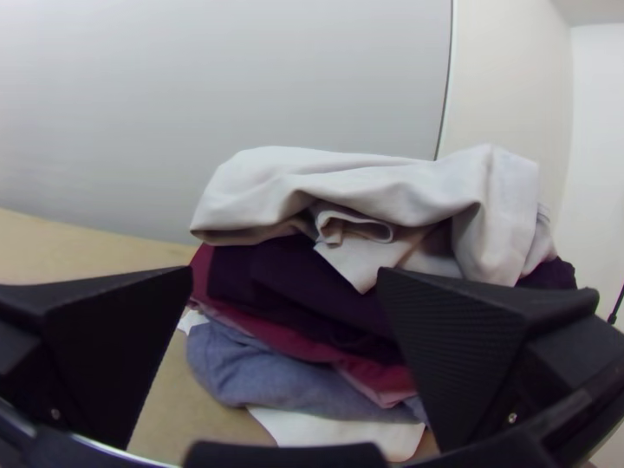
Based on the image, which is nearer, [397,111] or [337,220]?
[337,220]

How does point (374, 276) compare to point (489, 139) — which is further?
point (489, 139)

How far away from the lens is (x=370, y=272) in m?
0.170

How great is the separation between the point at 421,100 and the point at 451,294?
740 millimetres

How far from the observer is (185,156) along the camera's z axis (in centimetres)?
53.3

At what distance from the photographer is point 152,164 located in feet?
1.685

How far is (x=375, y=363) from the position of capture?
17.5cm

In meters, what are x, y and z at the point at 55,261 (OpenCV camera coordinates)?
(-0.371, 0.054, 0.314)

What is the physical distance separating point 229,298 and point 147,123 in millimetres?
447

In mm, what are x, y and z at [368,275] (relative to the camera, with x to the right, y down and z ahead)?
(33, 24, 170)

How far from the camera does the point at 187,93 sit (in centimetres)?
49.4

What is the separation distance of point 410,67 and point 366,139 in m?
0.233

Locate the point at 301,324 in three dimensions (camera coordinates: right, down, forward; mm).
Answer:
(-6, 60, 192)

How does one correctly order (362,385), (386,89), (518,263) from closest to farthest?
(518,263)
(362,385)
(386,89)

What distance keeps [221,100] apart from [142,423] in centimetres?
54.6

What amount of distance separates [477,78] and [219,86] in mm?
621

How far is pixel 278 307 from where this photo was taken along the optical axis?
0.651 feet

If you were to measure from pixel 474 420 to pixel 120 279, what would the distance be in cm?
9.5

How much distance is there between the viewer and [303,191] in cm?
18.1

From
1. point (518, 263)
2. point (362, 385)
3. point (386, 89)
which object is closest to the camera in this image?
point (518, 263)

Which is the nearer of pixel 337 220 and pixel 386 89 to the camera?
pixel 337 220

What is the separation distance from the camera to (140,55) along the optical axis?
43.4 centimetres

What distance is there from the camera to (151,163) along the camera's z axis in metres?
0.512
